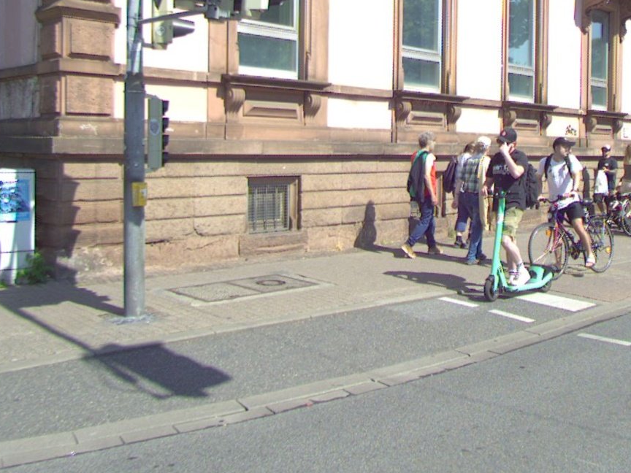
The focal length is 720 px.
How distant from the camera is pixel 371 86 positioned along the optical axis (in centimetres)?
1096

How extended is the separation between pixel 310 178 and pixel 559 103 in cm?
708

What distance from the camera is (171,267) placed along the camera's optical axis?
885 centimetres

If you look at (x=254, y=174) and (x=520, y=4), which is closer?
(x=254, y=174)

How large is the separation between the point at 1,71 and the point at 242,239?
361 cm

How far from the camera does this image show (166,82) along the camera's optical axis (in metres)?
8.78

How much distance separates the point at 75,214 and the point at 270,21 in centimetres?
373

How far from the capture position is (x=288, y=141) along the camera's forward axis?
9.78 metres

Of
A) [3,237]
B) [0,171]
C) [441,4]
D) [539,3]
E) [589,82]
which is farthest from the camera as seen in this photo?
[589,82]

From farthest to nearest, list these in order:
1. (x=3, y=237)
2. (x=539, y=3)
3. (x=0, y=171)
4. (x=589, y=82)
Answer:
(x=589, y=82) > (x=539, y=3) > (x=0, y=171) > (x=3, y=237)

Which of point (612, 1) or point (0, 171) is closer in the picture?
point (0, 171)

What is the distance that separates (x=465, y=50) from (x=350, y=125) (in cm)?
313

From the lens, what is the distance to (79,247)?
8.17 meters

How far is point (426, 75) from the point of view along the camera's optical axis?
12.6 metres

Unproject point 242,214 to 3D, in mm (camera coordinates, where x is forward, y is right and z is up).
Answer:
(9572, -940, 279)

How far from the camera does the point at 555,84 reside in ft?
48.0

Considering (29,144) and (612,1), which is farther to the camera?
(612,1)

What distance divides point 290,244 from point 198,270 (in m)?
1.66

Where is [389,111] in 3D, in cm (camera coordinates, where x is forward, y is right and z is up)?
(1138, 119, 192)

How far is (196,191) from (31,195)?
1875 mm

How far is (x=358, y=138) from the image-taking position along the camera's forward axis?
10898mm

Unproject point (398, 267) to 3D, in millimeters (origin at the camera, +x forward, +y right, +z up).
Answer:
(9231, 1055, -373)

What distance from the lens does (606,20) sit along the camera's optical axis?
1629 centimetres
